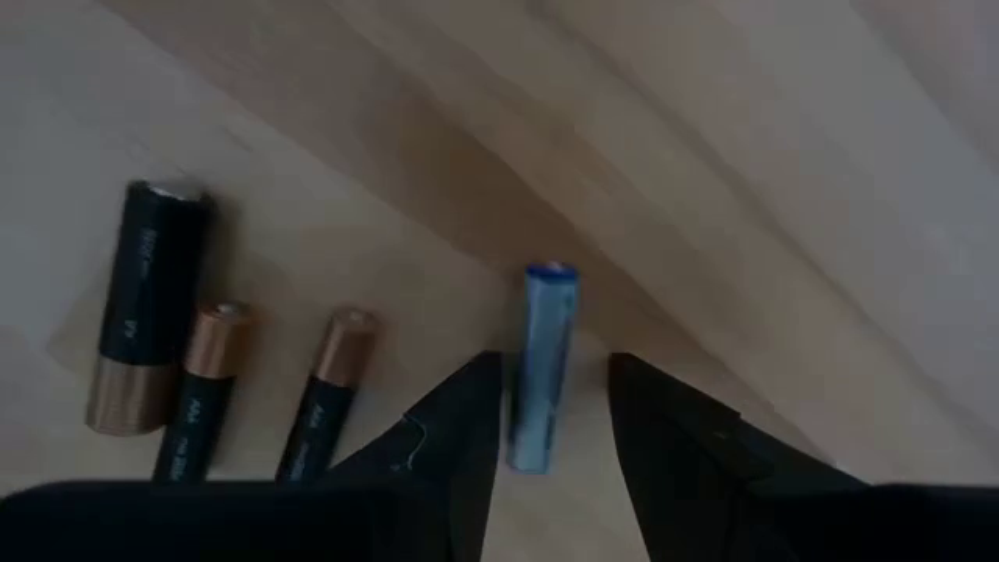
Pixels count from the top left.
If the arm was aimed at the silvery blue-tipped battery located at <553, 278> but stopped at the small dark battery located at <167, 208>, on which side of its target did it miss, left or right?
left
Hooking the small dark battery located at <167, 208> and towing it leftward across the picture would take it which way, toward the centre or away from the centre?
away from the centre
